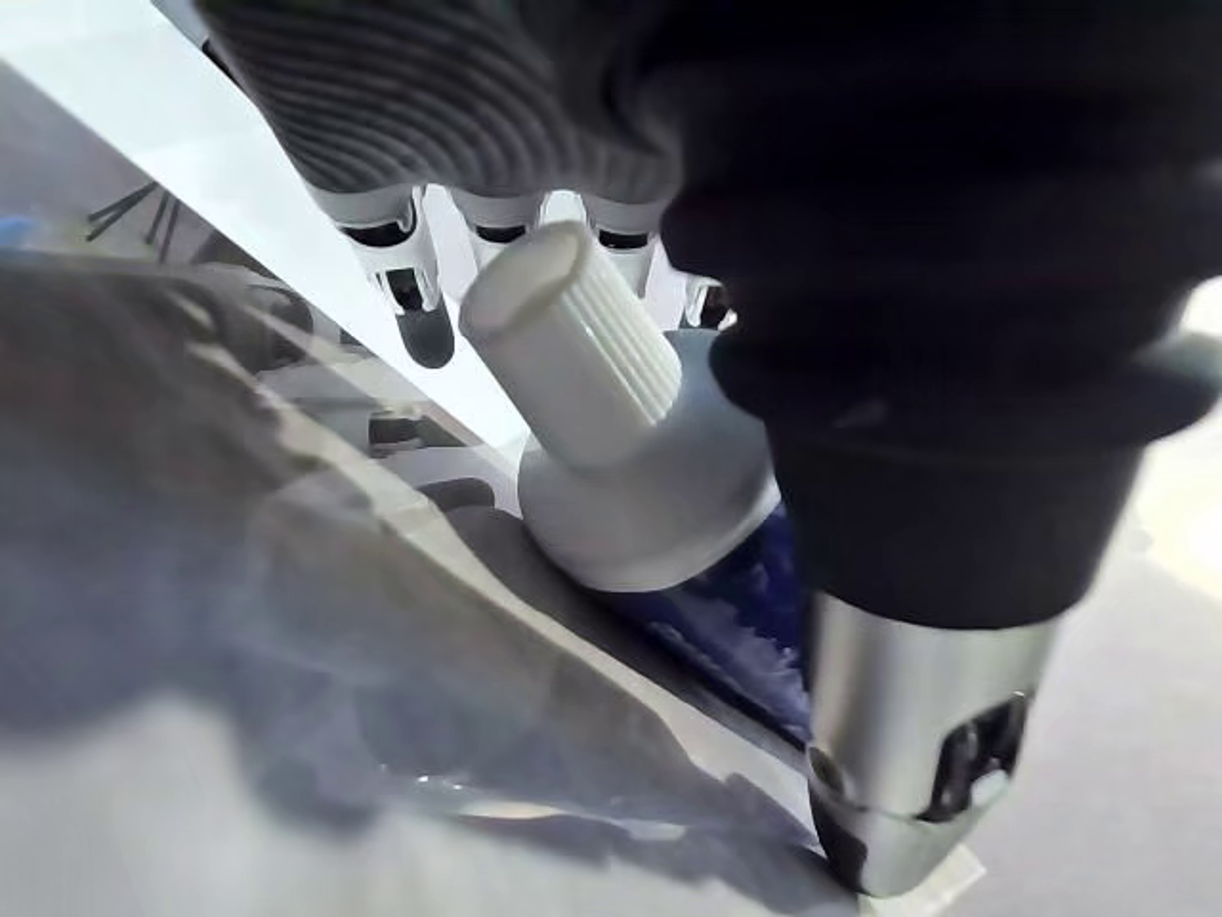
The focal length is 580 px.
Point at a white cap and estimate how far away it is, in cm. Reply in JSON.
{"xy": [575, 348], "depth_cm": 8.7}
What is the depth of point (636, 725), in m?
0.111
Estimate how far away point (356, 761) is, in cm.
7.8
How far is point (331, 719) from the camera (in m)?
0.080
